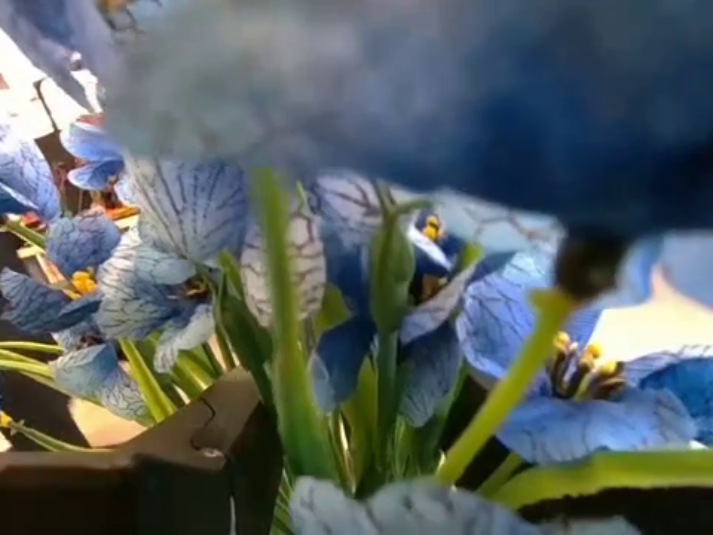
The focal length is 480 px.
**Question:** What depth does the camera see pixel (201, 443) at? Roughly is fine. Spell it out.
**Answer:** Six centimetres

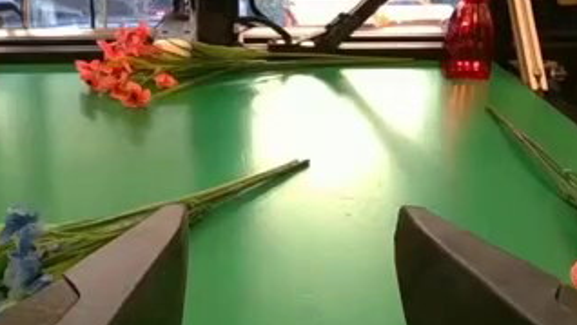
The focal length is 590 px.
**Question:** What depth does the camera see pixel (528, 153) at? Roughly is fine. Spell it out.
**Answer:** Fifty-four centimetres

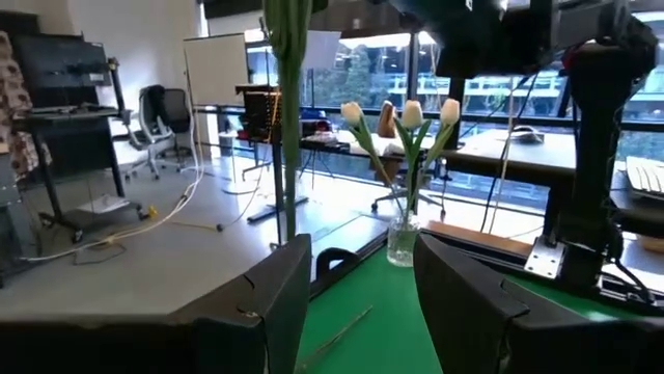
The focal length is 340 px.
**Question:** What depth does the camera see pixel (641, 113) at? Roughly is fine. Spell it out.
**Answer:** Two hundred forty-nine centimetres

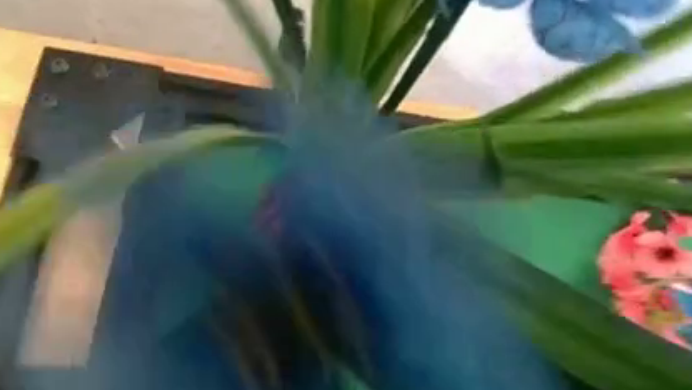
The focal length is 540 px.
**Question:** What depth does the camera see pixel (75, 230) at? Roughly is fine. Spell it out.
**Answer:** Twenty-three centimetres

